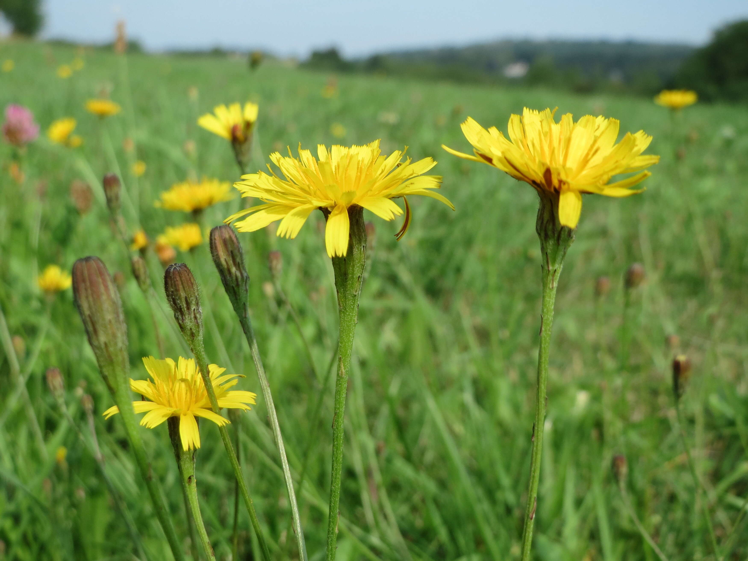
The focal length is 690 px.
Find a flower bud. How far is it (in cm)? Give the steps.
Location: (102, 318)
Opposite edges: (86, 258), (119, 385)
Size in the image = √((119 − 86)² + (385 − 258)²) = 131 px
Real size ≈ 1.6 cm
Depth = focal length × real size / size in the image = 690 × 1.6 / 131 = 8.4 cm
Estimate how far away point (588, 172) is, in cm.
8.2
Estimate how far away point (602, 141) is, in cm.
8.6
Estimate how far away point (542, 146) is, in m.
0.085
